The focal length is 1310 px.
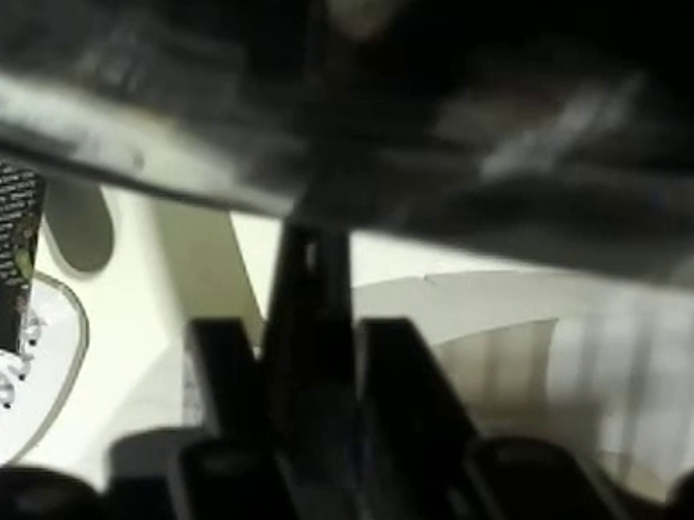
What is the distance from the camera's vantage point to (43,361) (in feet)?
1.938

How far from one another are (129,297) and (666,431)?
34.9 cm

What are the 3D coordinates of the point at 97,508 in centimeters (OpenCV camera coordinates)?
(-2.2, 2.3, 11.7)

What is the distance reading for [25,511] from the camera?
113mm

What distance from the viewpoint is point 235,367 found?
5.96 inches

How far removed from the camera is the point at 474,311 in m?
0.503

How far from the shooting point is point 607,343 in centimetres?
79.3

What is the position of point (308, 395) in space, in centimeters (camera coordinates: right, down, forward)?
(-0.5, 1.7, 16.4)

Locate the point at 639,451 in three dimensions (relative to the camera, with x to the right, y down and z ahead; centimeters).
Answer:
(15.6, 10.6, 77.6)

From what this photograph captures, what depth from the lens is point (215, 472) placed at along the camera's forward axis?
0.414ft

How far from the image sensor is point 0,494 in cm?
11.5

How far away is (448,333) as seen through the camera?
53.7 centimetres

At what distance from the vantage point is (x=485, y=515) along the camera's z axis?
12.5 cm
